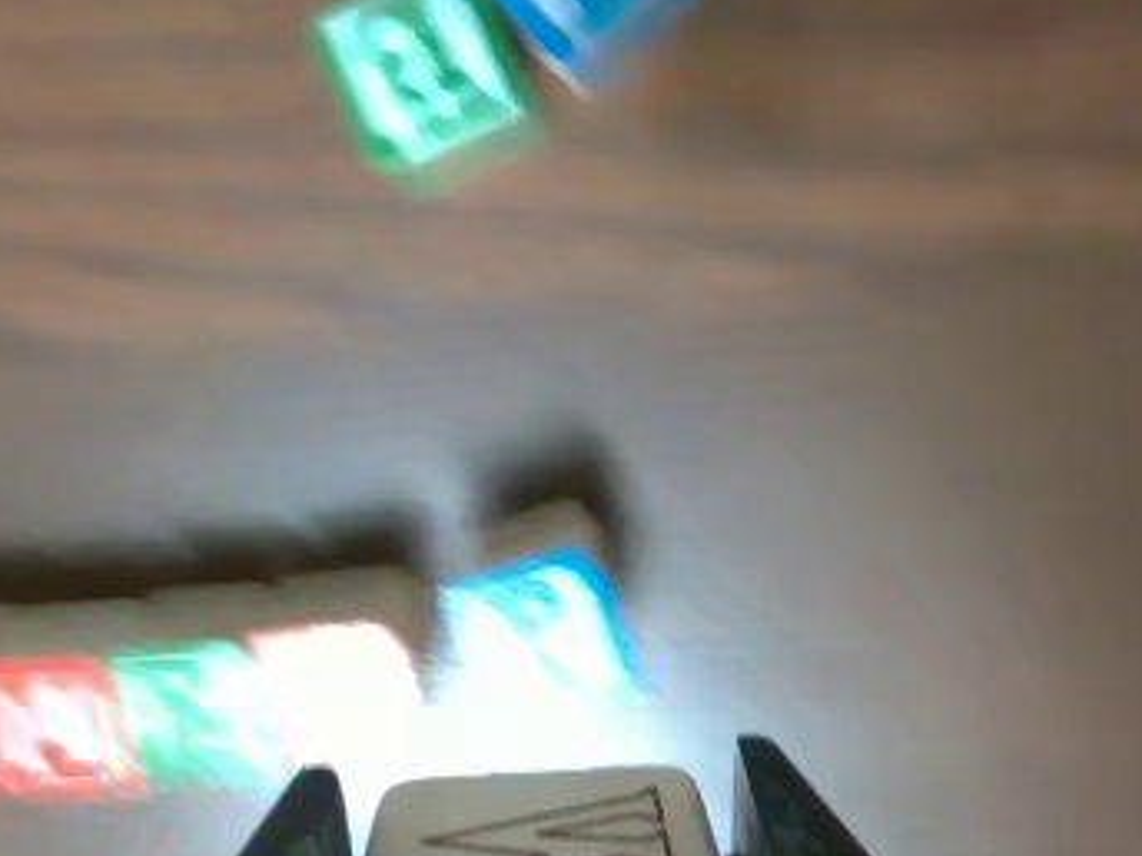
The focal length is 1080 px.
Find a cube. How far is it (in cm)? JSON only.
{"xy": [409, 41], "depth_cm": 19.2}
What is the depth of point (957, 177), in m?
0.221
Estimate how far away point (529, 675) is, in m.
0.249
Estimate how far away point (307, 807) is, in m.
0.083
